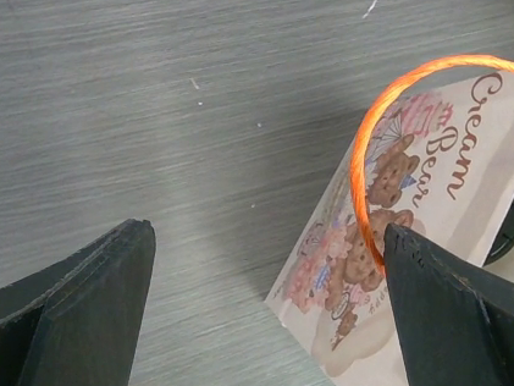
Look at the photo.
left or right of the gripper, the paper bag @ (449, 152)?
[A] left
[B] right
[B] right
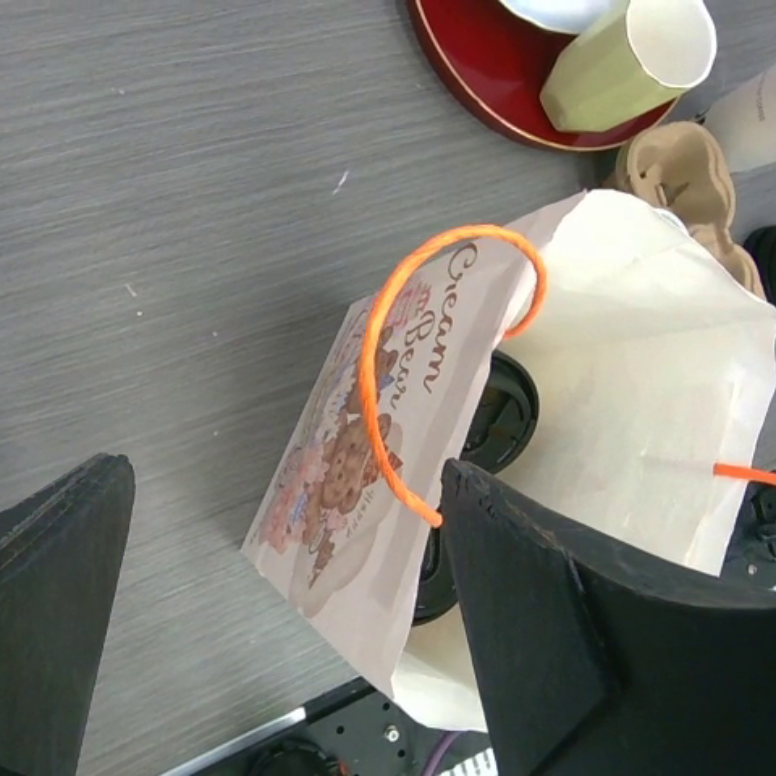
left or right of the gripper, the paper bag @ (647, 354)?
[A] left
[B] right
[B] right
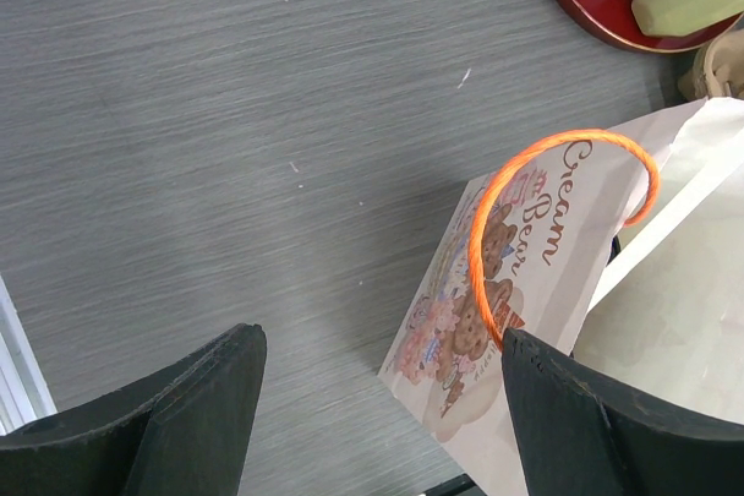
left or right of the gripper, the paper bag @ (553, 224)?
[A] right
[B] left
[A] right
